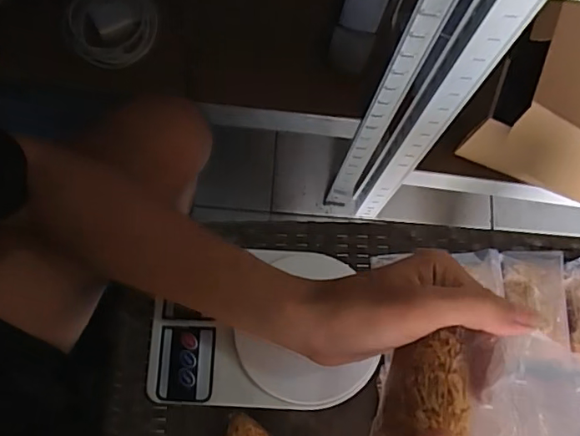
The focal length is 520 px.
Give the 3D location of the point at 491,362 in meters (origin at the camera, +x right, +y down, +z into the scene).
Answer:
(0.101, 0.074, 0.269)

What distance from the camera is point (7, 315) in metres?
0.432

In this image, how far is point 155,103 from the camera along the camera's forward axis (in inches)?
16.90

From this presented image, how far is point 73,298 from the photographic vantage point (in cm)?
45.9

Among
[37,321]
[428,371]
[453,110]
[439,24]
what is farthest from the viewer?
[453,110]

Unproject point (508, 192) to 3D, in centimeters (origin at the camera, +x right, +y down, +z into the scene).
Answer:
(31.2, -3.4, 78.8)

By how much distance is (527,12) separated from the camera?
0.458 meters

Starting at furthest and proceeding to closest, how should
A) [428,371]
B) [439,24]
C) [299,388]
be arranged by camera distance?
[439,24] > [299,388] > [428,371]

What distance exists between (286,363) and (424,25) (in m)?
0.334

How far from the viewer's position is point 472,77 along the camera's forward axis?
1.807ft

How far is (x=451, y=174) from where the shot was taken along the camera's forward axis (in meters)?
0.774

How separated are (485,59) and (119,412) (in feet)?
1.503

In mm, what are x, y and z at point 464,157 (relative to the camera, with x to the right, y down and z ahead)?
(239, -81, 756)

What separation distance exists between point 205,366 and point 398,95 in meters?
0.382

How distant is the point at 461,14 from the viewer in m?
0.507

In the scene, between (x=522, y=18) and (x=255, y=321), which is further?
(x=522, y=18)

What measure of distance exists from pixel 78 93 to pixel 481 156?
1.752 feet

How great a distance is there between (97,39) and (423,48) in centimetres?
38.6

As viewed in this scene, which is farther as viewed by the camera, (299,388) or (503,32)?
(503,32)

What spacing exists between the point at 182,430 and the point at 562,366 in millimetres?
314

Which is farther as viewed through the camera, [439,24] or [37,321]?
[439,24]

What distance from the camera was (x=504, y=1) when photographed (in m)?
0.450

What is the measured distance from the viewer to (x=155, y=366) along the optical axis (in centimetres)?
41.2
